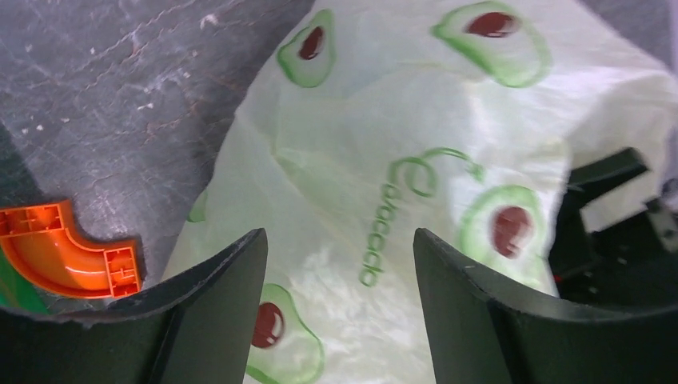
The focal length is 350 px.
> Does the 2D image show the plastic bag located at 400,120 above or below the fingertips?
above
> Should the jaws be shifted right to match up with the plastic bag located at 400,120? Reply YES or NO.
YES
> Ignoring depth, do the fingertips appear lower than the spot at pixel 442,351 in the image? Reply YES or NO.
NO
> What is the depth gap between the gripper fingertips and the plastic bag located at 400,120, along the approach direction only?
3.8 cm
